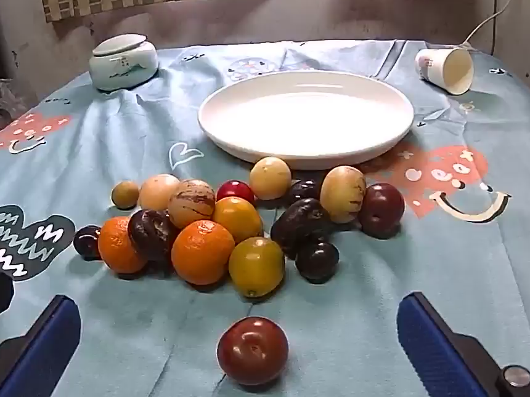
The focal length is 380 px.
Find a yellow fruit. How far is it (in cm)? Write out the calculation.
Pixel: (258, 258)
Edge pixels: (242, 241), (272, 290)
Size in the image = sqrt((272 - 242)^2 + (290 - 241)^2) = 57 px
Physical size ≈ 3.9 cm
Depth = focal length * physical size / size in the image = 380 * 3.9 / 57 = 26.0 cm
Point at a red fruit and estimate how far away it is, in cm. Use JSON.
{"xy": [231, 189], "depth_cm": 33.0}
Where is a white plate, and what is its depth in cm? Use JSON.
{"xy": [313, 119], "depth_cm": 46.2}
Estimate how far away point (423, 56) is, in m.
0.531
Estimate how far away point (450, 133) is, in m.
0.399
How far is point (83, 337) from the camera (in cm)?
23.6
